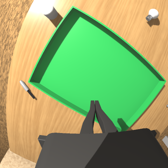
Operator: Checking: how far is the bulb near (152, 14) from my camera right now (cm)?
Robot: Its depth is about 18.6 cm.
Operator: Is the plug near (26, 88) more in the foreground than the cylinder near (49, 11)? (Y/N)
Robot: N.
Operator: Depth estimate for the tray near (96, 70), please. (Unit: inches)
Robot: It's roughly 10.0 in from the lens.
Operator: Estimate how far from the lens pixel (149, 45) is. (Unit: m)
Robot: It's roughly 0.233 m from the lens.
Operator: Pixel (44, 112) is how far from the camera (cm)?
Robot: 29.7 cm.
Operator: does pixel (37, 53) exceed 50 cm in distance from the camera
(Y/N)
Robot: N.
